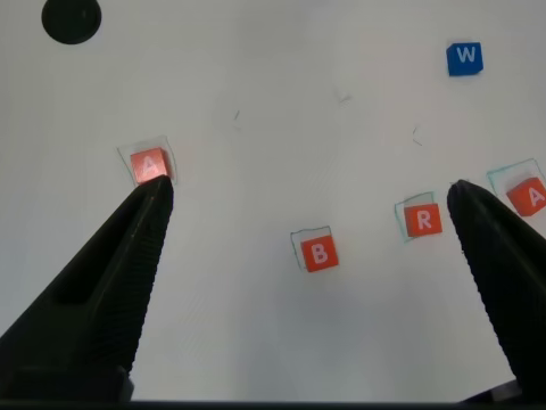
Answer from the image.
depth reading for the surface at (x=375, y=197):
37.0 centimeters
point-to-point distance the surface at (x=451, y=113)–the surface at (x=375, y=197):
12.2 centimeters
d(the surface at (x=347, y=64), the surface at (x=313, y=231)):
17.7 centimeters
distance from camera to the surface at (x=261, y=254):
36.1 centimeters
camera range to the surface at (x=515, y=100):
38.6 centimeters
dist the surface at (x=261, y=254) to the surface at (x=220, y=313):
6.9 centimeters
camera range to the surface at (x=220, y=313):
35.4 centimeters
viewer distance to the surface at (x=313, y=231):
36.4 centimeters
